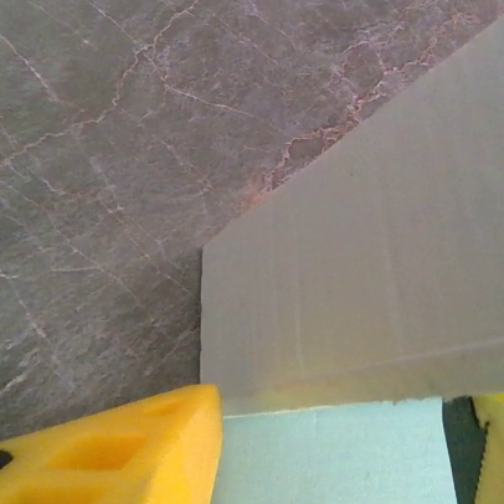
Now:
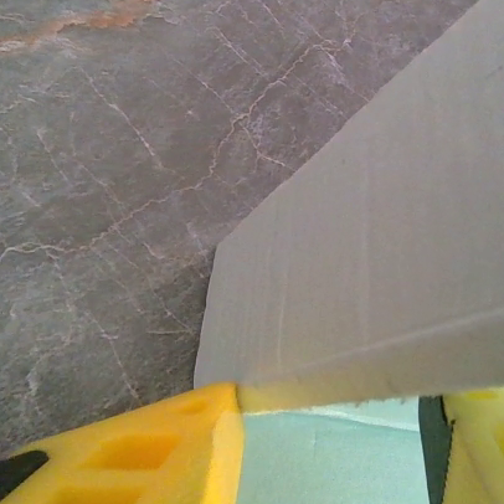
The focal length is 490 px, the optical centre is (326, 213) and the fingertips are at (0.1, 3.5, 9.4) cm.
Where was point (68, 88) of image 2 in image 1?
out of view
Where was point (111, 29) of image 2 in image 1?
out of view
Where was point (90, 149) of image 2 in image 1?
out of view
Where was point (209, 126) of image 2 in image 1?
[109, 56]
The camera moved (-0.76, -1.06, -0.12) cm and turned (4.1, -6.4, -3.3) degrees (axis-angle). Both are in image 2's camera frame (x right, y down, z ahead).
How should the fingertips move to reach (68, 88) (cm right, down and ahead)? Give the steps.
Same point in image 1: out of view, so can't triangulate
Depth ≈ 12.4 cm
Right of the camera = (x - centre x) · depth / focal length = (68 - 326) · 12.4 / 490 = -6.5 cm
Down from the camera = (y - centre y) · depth / focal length = (88 - 213) · 12.4 / 490 = -3.2 cm
From the fingertips = (right, down, depth) - fingertips = (-6.5, -3.2, 12.4) - (0.1, 3.5, 9.4) = (-6.6, -6.7, 3.0) cm
Would closing now pinch that exact spot? no
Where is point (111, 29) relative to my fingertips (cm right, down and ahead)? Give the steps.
Same point in image 1: out of view, so can't triangulate
Depth ≈ 13.6 cm
Right of the camera = (x - centre x) · depth / focal length = (111 - 326) · 13.6 / 490 = -6.0 cm
Down from the camera = (y - centre y) · depth / focal length = (29 - 213) · 13.6 / 490 = -5.1 cm
From the fingertips = (right, down, depth) - fingertips = (-6.0, -5.1, 13.6) - (0.1, 3.5, 9.4) = (-6.1, -8.6, 4.2) cm
Would closing now pinch that exact spot? no
